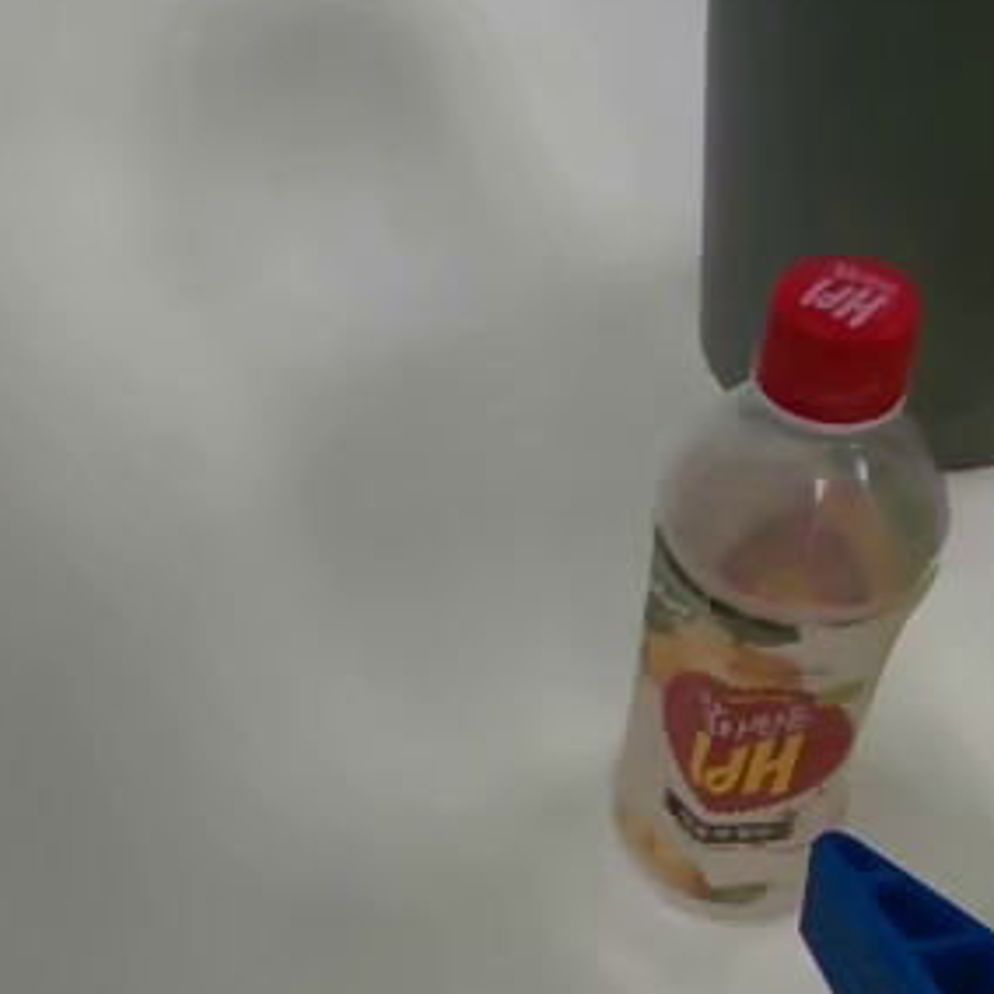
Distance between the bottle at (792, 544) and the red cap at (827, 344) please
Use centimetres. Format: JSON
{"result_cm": 4.9}
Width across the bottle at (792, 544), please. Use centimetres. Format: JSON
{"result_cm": 6.0}
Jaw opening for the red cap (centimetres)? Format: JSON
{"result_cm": 3.0}
